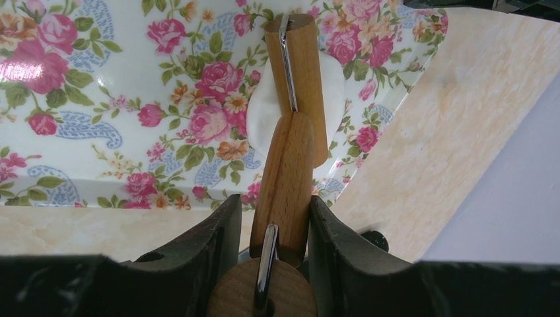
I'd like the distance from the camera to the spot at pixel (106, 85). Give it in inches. Around 6.2 inches.
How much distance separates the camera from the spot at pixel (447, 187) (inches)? Somewhere near 19.2 inches.
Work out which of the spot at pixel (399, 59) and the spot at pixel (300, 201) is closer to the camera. The closer one is the spot at pixel (300, 201).
